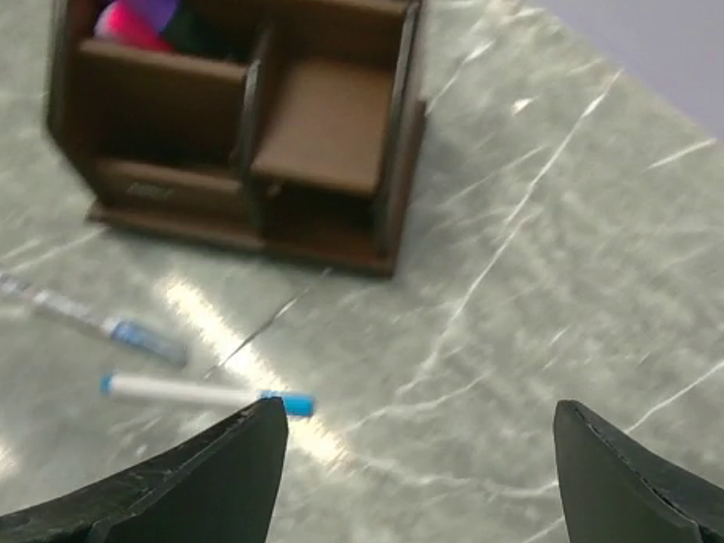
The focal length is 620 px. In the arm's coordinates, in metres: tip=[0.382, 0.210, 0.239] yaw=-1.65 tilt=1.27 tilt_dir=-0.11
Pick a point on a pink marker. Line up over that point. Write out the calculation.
Pink marker: pixel (128, 25)
Going straight down, the gripper lands at: (397, 519)
Error right in the image ≈ -0.152 m
Error up in the image ≈ 0.236 m
Image right, in the arm's axes = (cos(yaw), sin(yaw)) = (cos(-1.65), sin(-1.65)) = (-0.079, -0.997)
Image up, in the arm's axes = (-sin(yaw), cos(yaw)) = (0.997, -0.079)
Move = error right × image right + error up × image up = -0.152 × (-0.079, -0.997) + 0.236 × (0.997, -0.079) = (0.247, 0.133) m
Goal = tip + move = (0.382, 0.210) + (0.247, 0.133) = (0.629, 0.343) m
Length of the move = √(0.247² + 0.133²) = 0.281 m
Already lined up (within 0.02 m)? 0.281 ≥ 0.02, so no
